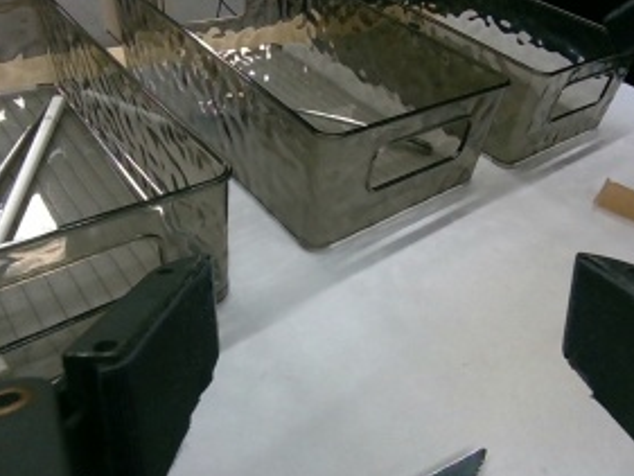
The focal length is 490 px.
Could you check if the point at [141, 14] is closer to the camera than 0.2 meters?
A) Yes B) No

B

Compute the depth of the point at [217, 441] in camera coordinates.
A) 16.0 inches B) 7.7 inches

B

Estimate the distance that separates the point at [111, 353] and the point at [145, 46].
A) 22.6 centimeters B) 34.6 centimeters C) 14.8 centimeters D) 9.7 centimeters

B

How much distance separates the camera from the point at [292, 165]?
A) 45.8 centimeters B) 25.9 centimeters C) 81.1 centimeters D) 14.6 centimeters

B

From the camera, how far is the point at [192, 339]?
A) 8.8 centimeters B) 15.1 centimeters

A

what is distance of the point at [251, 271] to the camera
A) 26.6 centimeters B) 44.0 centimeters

A

